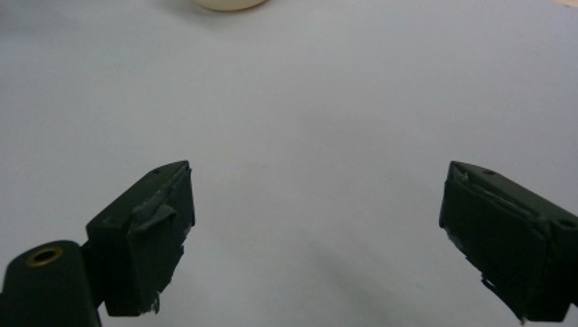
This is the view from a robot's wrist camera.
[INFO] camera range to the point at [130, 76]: 24.9 cm
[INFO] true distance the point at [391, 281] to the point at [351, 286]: 2.1 cm
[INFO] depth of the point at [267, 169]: 18.9 cm
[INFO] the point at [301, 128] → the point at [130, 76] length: 15.7 cm
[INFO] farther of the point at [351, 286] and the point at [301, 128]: The point at [301, 128]
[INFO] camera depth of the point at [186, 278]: 15.3 cm
